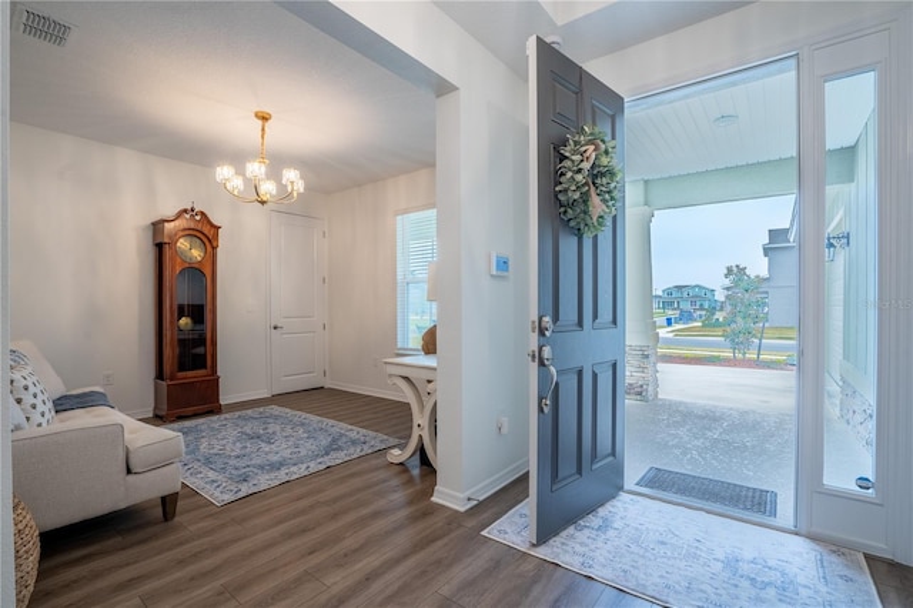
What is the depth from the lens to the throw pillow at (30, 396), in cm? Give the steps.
Edges: (15, 366), (46, 426)
Physical span parallel to the image plane ≈ 36.1 cm
Span in the image = sqrt((46 - 15)^2 + (426 - 366)^2) = 68 px
Focal length ≈ 430 px
Depth = focal length * physical span / span in the image = 430 * 36.1 / 68 = 228.3 cm
